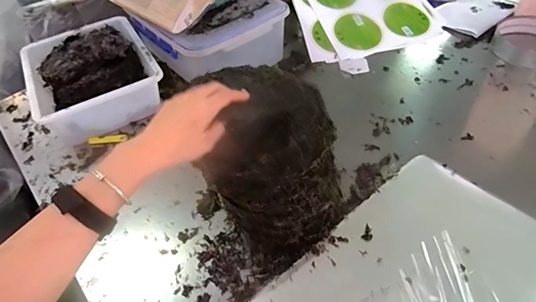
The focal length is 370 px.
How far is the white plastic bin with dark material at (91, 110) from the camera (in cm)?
88.6
